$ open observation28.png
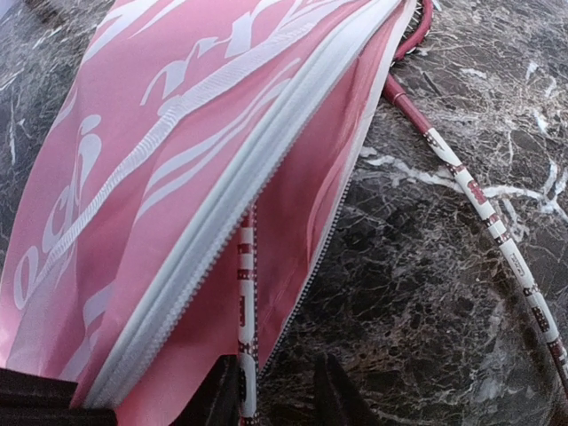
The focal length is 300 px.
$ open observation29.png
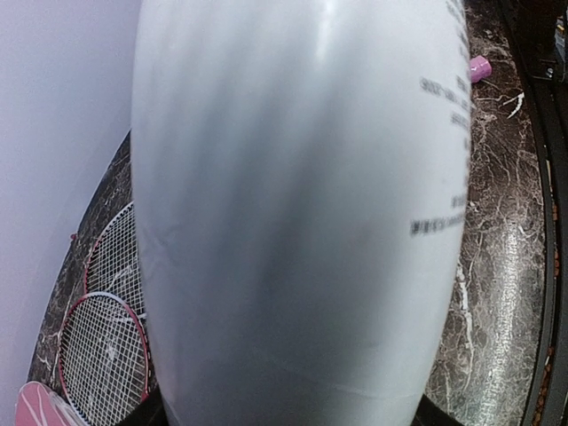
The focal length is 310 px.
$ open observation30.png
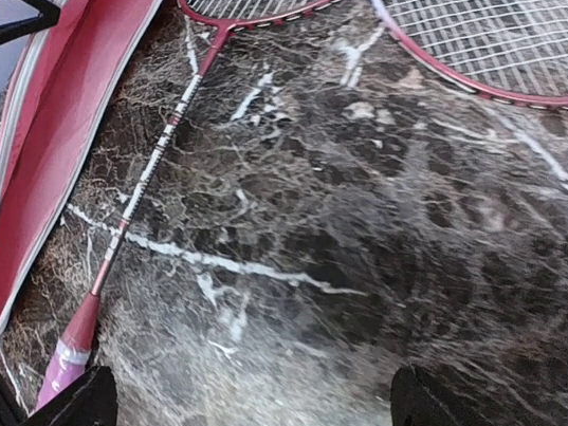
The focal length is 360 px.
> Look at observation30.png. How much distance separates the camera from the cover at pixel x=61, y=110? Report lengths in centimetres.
26.8 cm
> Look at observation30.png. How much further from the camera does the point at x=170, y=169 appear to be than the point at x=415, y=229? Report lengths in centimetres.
5.9 cm
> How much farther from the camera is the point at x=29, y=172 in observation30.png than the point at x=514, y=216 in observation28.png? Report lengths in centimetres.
15.4 cm
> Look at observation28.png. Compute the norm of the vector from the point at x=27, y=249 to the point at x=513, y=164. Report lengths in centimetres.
26.6 cm
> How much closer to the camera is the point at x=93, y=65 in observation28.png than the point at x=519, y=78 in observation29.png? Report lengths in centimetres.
12.1 cm
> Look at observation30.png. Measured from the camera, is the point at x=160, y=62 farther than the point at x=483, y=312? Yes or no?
yes
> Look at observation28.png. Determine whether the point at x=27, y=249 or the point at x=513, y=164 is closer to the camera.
the point at x=513, y=164
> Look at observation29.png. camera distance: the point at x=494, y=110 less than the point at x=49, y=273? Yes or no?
yes
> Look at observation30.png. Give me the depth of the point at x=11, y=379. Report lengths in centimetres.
23.8 cm
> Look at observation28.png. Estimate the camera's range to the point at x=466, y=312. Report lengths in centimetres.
10.0 cm
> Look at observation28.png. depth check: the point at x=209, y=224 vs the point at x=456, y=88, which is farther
the point at x=456, y=88
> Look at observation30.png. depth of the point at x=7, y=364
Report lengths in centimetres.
24.4 cm
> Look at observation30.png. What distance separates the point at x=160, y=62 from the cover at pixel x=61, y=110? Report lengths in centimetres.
10.1 cm
